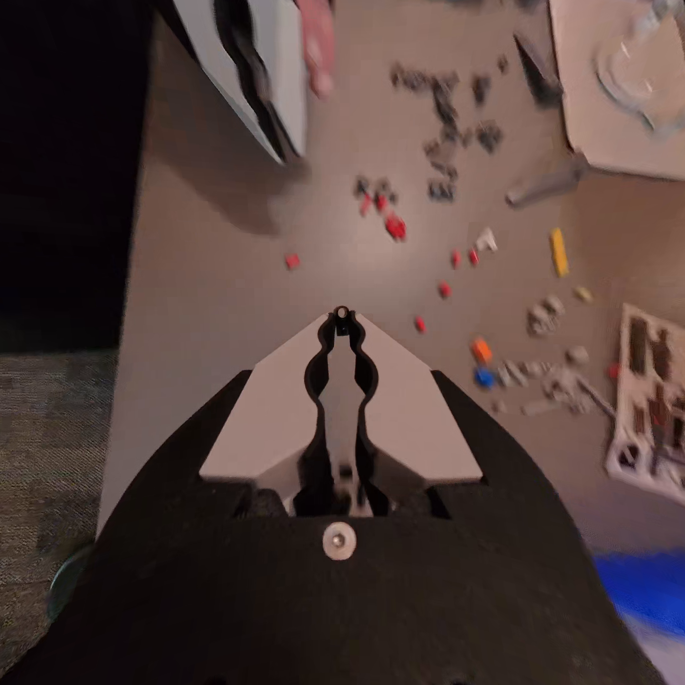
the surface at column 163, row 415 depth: 19.7 centimetres
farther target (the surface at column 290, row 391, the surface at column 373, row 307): the surface at column 373, row 307
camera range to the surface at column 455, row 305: 24.3 centimetres
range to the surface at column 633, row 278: 27.5 centimetres
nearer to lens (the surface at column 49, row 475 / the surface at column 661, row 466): the surface at column 661, row 466
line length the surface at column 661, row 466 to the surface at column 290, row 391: 34.0 centimetres
